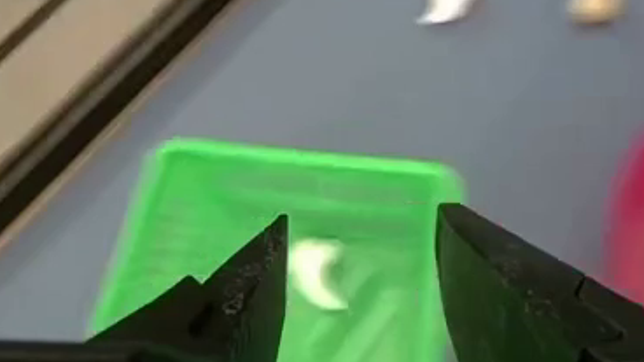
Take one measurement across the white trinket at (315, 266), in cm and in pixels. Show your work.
Real size ≈ 2.8 cm
Edges: (312, 238), (321, 309)
Size in pixels = sqrt((321 - 312)^2 + (309 - 238)^2) = 72 px
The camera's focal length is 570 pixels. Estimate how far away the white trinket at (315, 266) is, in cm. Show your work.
Depth = focal length * real size / size in pixels = 570 * 2.8 / 72 = 22.2 cm
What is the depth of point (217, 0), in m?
0.323
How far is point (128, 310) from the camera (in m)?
0.200
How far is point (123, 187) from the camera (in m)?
0.285
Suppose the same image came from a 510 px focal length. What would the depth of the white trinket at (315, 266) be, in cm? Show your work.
Depth = focal length * real size / size in pixels = 510 * 2.8 / 72 = 19.8 cm
